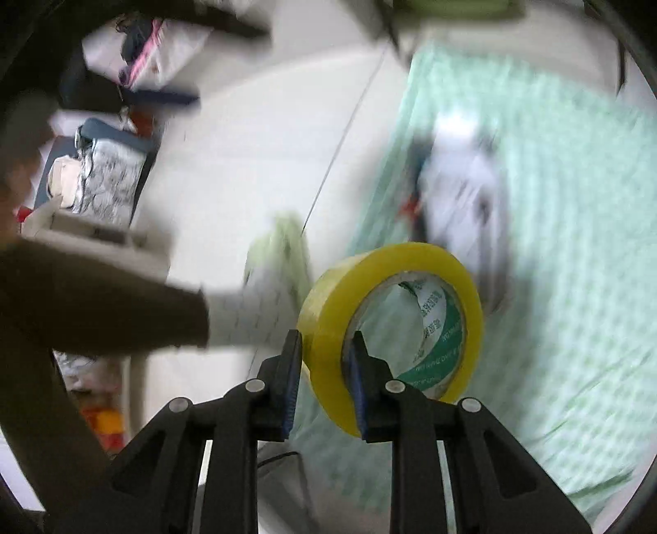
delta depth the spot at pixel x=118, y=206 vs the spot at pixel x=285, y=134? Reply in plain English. The gap is 54.1cm.
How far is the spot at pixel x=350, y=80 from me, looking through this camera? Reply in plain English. Looks like 46.0cm.
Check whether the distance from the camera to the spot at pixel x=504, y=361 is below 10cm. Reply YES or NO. NO
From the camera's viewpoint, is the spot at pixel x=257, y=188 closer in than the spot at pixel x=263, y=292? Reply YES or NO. NO
